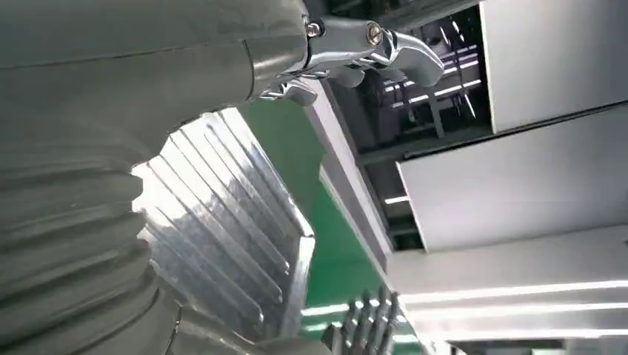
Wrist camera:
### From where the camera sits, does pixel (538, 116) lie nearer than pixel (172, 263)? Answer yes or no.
no

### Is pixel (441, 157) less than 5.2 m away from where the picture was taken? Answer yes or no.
yes

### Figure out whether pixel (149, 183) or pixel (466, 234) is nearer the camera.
pixel (149, 183)

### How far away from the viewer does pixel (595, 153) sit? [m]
2.09 m

